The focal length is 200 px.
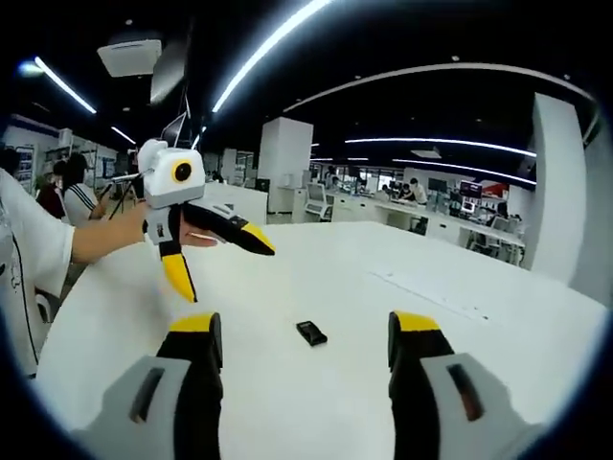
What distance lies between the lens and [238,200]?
2.163 meters

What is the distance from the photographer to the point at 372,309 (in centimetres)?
29.0

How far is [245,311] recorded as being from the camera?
24.9 centimetres

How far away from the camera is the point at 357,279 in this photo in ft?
1.295

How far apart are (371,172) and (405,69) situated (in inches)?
134.59

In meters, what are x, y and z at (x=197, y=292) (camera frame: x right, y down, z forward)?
(-0.165, 0.097, 0.267)

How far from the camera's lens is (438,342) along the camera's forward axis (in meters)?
0.065

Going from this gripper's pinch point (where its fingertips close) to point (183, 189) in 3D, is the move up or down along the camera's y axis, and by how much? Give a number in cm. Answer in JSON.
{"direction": "up", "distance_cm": 10.4}

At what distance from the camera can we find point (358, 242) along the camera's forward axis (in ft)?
2.209

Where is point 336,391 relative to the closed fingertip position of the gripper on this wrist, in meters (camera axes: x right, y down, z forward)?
(0.017, 0.094, 0.013)

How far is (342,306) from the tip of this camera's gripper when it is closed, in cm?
18.4

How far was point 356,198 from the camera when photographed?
2.901 meters

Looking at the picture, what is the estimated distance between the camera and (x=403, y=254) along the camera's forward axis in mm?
590

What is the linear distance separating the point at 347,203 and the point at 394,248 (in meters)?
2.425

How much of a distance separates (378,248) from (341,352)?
1.563ft

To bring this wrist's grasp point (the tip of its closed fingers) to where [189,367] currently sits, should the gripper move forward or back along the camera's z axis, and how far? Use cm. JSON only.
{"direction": "back", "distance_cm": 7.3}

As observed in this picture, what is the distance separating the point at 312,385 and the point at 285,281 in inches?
8.63

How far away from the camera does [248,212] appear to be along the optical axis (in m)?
2.217

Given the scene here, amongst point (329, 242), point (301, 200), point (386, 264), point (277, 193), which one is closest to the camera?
point (386, 264)

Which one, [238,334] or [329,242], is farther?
[329,242]

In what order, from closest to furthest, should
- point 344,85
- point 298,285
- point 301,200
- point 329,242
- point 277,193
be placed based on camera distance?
point 298,285 < point 329,242 < point 344,85 < point 301,200 < point 277,193

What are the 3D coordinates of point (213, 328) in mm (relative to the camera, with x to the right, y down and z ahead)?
(-47, 50, 87)

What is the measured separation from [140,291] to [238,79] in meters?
3.658

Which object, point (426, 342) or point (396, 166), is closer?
point (426, 342)

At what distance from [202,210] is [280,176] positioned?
4.820m

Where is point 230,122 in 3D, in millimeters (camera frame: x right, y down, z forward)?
(-2142, -3048, 4867)
